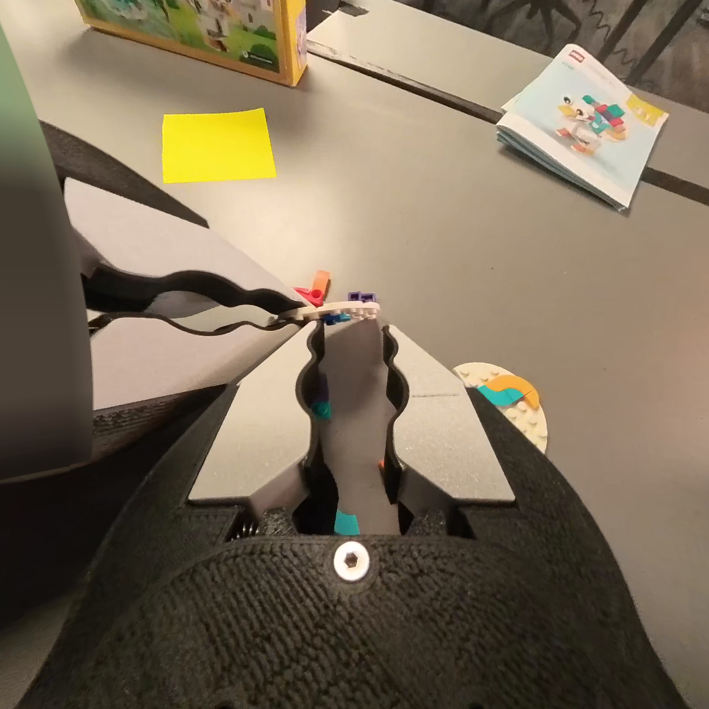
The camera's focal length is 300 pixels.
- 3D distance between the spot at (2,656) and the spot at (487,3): 332.6 centimetres
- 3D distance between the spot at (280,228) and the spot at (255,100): 14.6 centimetres
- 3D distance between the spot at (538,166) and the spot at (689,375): 19.9 centimetres
